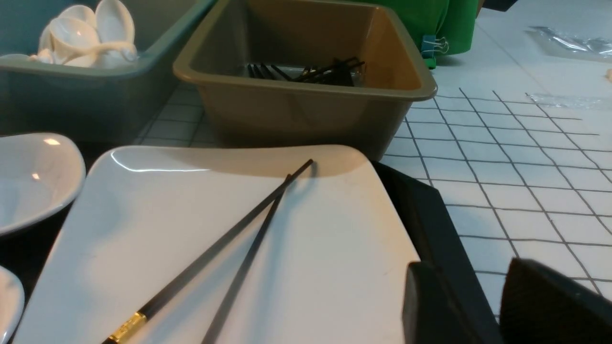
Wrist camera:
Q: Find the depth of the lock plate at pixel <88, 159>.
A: I'd need a view that shows the lock plate, and this one doesn't.
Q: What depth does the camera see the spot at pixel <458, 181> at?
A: Roughly 0.416 metres.
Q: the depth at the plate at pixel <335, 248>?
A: Roughly 0.320 metres.
